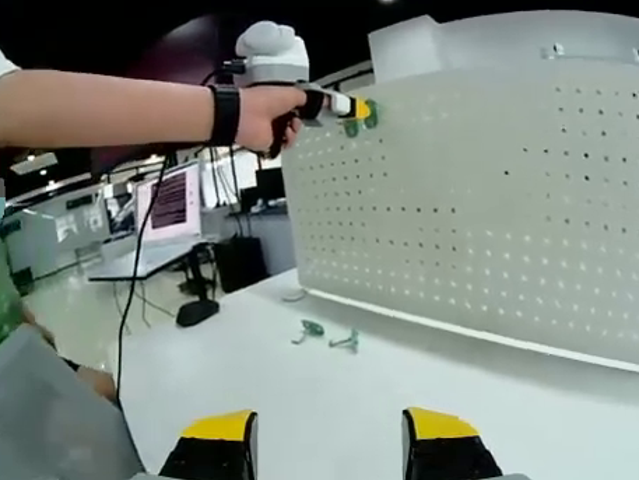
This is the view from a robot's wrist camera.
Which one is more distant from the lens: the surface at (204,375) or the surface at (565,304)?

The surface at (204,375)

If I drew a straight line from the surface at (508,368) to the surface at (171,274), how long would it be?

4327mm

please estimate depth for the surface at (484,340)

353mm

Work out how far the surface at (175,333) is from the camera's viewpoint.

505mm

How much further away from here is the surface at (171,274) than the surface at (508,368)?

3600mm

How far into the scene is the surface at (235,377), counting from the camera?

359mm

Compute the norm of the vector from the surface at (175,333) to the surface at (484,340).

539mm

Measure how far the surface at (565,304) and the surface at (235,377) are from each other.

444mm

